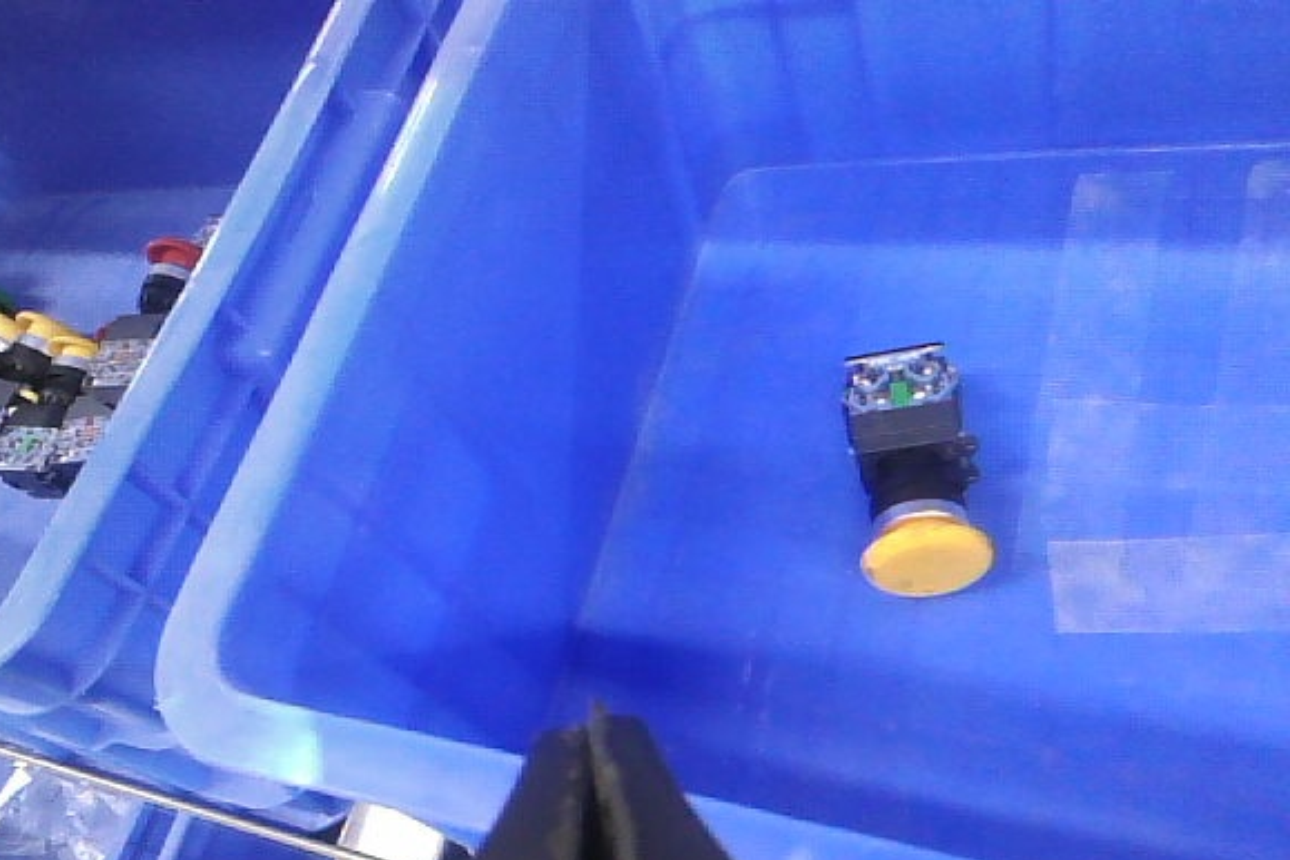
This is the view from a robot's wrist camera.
breadth of the round yellow button at (925, 555)	3.4 centimeters
measured depth of the round yellow button at (925, 555)	30.7 centimeters
lens-to-blue bin at (544, 484) distance	33.9 centimeters
